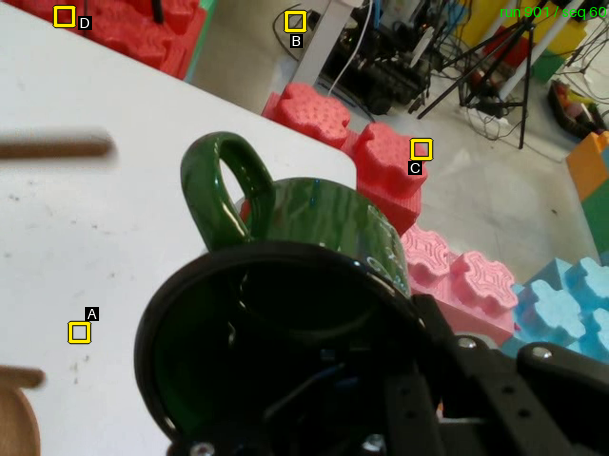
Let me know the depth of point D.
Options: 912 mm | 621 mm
912 mm
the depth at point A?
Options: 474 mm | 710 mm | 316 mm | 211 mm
474 mm
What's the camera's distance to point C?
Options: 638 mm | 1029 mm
1029 mm
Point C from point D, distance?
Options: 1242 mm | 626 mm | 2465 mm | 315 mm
626 mm
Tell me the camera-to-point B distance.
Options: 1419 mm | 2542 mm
2542 mm
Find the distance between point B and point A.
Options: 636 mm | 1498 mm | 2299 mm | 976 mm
2299 mm
